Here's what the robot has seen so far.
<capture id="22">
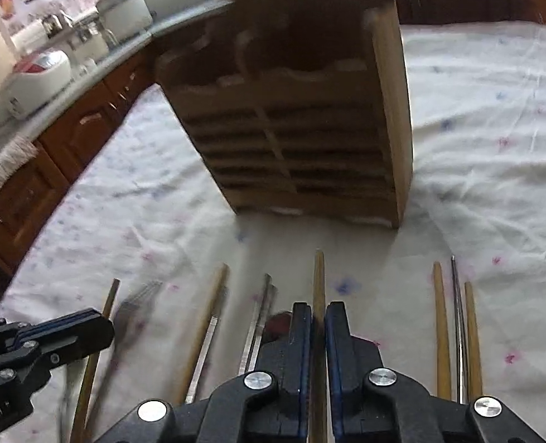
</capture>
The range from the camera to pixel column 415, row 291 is nineteen centimetres.
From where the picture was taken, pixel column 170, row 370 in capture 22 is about twenty-one centimetres away.
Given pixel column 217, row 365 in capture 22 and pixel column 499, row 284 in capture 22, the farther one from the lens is pixel column 217, row 365 in capture 22.
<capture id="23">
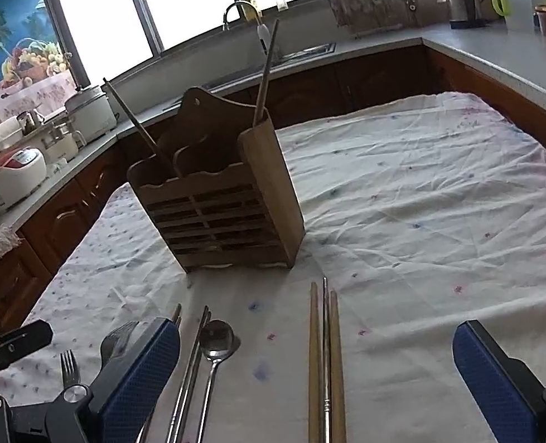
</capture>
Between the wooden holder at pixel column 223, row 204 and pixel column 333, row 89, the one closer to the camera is the wooden holder at pixel column 223, row 204.
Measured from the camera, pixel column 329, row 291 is twenty-nine centimetres away.
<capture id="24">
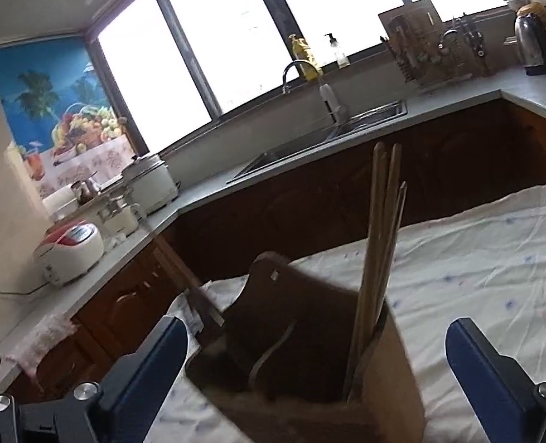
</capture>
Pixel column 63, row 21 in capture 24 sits one hundred seventy-six centimetres from the camera.
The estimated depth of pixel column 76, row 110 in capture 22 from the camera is one hundred three centimetres.
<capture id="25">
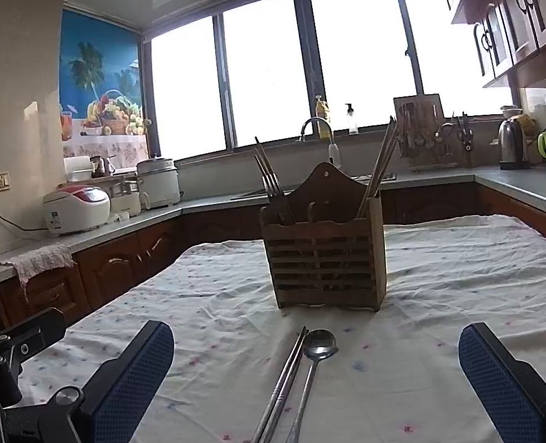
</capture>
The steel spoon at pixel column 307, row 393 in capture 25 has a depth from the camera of twenty-seven centimetres.
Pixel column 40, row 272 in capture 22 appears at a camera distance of thirty-five centimetres.
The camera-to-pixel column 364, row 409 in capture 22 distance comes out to seven centimetres.
